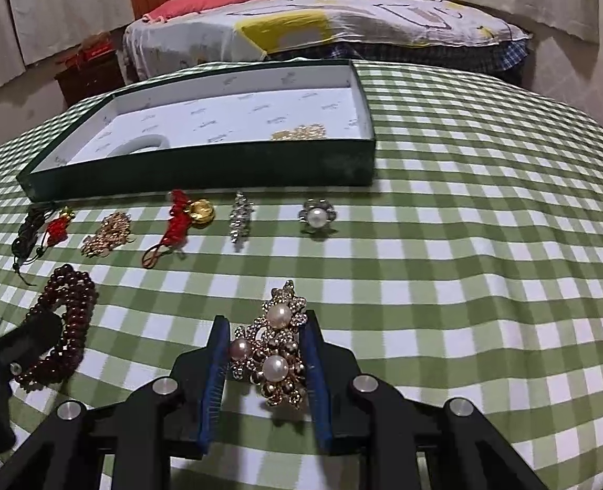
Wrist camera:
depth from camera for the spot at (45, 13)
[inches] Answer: 49.5 in, roughly.
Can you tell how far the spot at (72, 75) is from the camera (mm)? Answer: Maybe 1514 mm.
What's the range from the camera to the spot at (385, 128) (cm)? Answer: Somewhere near 27.1 cm.
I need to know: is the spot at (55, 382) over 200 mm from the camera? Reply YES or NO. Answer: NO
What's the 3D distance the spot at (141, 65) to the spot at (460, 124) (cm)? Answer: Looks like 193.9 cm.
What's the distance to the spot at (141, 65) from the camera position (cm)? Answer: 154.8 cm from the camera.
